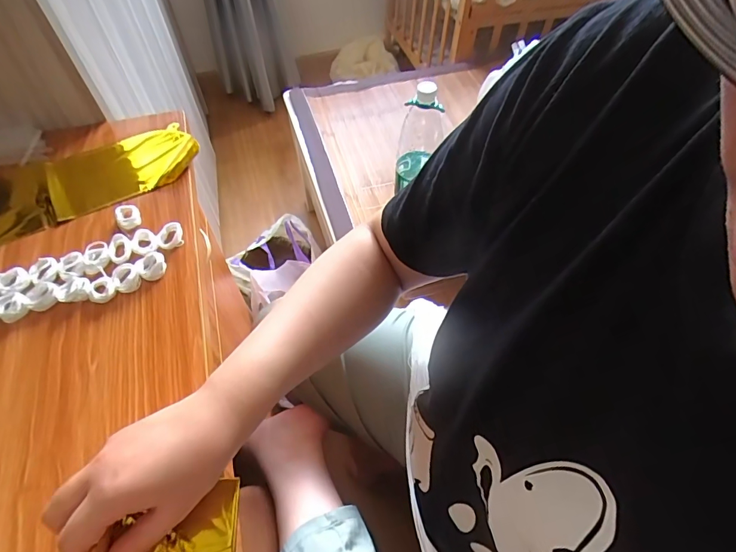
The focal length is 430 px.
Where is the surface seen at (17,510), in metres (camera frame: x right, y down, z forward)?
(-0.266, 0.178, 0.323)

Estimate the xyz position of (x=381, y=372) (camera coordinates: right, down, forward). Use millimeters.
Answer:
(18, 129, 567)

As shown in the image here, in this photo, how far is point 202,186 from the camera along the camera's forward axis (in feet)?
4.352

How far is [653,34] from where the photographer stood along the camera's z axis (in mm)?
216

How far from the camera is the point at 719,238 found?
18.1 centimetres

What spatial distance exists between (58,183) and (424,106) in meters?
0.523

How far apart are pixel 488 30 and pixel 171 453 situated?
1387 mm

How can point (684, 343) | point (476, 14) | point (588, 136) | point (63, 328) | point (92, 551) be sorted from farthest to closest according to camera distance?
1. point (476, 14)
2. point (63, 328)
3. point (92, 551)
4. point (588, 136)
5. point (684, 343)

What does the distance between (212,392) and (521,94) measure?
29.7cm

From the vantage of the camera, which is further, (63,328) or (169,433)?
(63,328)

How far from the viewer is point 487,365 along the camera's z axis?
0.279 meters

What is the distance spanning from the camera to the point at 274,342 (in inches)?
14.01

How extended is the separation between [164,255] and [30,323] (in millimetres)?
136

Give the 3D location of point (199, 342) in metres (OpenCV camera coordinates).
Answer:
(-0.162, 0.063, 0.407)

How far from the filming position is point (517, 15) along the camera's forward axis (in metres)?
1.240

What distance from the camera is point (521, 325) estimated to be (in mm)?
256

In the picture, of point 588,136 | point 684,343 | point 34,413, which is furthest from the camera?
point 34,413

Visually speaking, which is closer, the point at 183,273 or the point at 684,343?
the point at 684,343

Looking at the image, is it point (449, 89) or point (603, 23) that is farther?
point (449, 89)

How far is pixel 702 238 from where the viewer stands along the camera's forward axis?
186mm

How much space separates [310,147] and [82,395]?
0.798 m

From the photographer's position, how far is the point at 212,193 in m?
1.384

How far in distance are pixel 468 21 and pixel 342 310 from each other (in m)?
1.169
